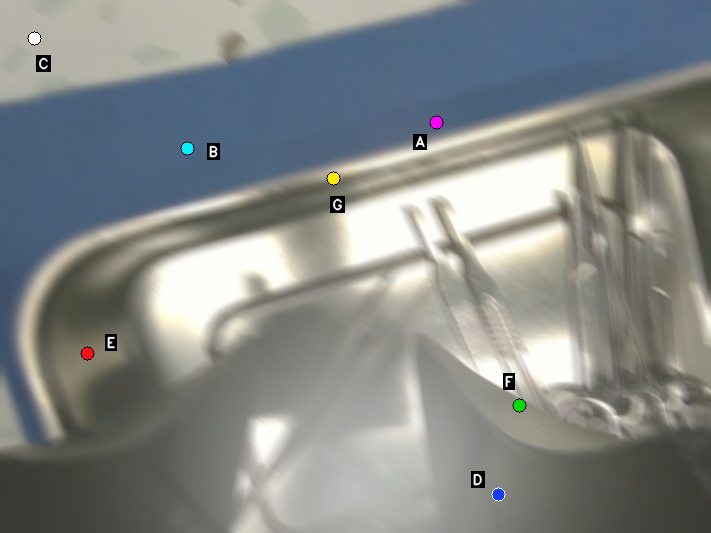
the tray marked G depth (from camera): 120 millimetres
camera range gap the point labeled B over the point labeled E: 22 millimetres
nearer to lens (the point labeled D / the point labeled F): The point labeled D
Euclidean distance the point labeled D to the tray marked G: 86 millimetres
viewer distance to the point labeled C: 155 millimetres
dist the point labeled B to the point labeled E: 76 millimetres
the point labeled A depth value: 162 millimetres
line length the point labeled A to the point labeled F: 112 millimetres
